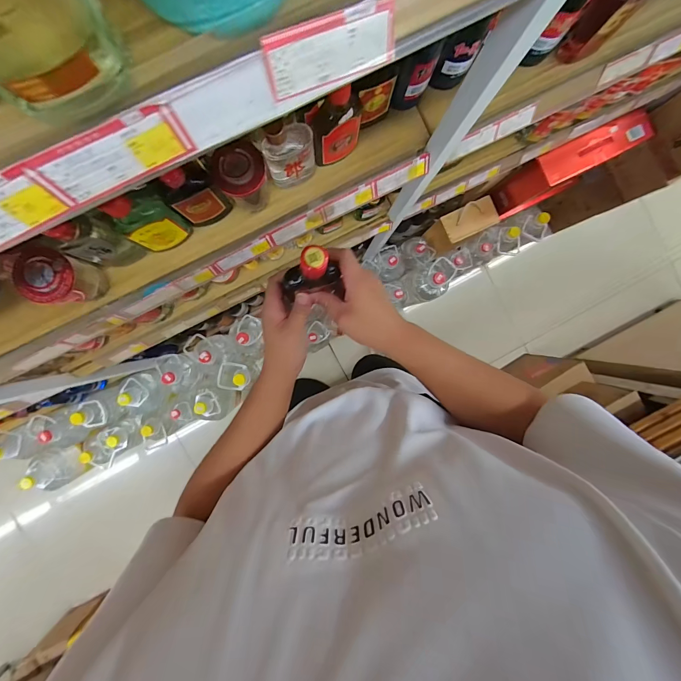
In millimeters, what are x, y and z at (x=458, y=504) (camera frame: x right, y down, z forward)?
(81, 112, 220)

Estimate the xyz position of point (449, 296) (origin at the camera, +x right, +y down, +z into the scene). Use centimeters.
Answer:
(63.8, -25.8, 188.8)

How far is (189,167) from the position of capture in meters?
0.388

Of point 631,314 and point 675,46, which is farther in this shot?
point 631,314

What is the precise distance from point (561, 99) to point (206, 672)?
2.644 feet

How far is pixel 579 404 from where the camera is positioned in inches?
12.77

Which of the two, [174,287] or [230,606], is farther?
[174,287]

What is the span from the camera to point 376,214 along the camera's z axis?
0.785 meters

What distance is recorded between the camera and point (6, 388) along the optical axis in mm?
700

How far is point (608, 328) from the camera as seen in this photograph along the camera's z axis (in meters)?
1.511

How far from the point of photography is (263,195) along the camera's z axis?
0.478 metres

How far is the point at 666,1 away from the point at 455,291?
139.8cm

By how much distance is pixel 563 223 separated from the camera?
1.421m

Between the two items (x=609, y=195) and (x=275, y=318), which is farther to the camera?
(x=609, y=195)

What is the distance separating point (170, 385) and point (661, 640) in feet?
4.181

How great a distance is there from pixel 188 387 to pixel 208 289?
25.73 inches

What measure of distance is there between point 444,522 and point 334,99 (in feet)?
1.434

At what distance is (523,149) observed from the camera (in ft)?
2.660

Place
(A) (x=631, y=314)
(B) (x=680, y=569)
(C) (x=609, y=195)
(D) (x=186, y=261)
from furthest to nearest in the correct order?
(A) (x=631, y=314), (C) (x=609, y=195), (D) (x=186, y=261), (B) (x=680, y=569)

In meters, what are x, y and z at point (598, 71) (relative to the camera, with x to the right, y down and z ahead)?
(0.411, -0.428, 0.512)

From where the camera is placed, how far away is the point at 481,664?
0.470ft

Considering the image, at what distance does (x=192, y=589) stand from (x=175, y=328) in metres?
0.665

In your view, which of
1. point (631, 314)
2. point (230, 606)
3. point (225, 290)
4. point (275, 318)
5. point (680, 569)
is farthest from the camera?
point (631, 314)
